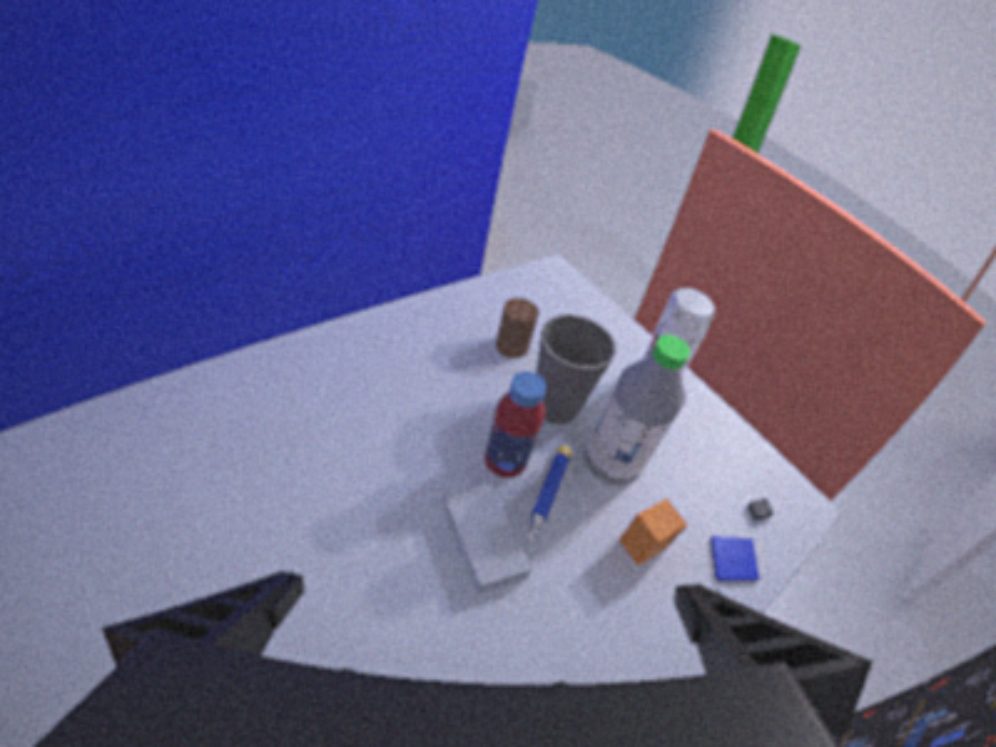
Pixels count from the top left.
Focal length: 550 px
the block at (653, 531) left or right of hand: right
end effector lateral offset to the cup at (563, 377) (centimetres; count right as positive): 4.2
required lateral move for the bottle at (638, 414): right
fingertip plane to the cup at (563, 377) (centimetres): 39.9
